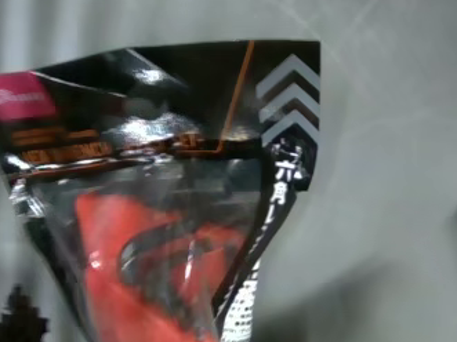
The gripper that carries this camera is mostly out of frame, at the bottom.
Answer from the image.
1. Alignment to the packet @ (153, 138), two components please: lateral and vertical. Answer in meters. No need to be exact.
0.02 m left and 0.03 m up, then it's aligned.
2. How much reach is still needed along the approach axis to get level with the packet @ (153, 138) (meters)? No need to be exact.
About 0.03 m along the axis.
